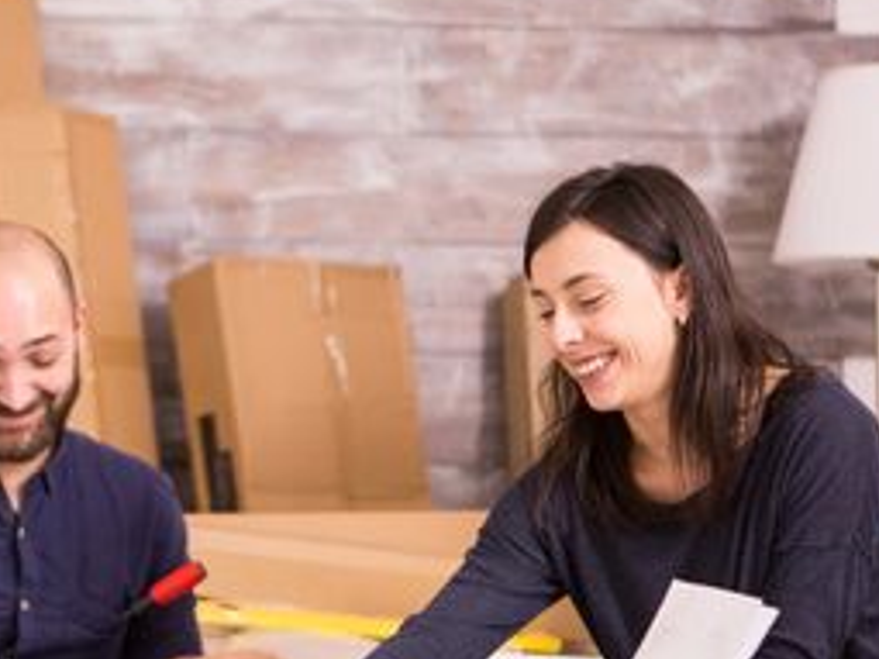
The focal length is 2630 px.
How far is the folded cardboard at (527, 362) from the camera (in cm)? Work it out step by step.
Edge pixels: (518, 275), (527, 465)
Actual size ≈ 29.1 cm
Size in the image = √((527 - 518)² + (465 - 275)²) = 190 px
Depth = focal length × actual size / size in the image = 2630 × 29.1 / 190 = 402.8 cm
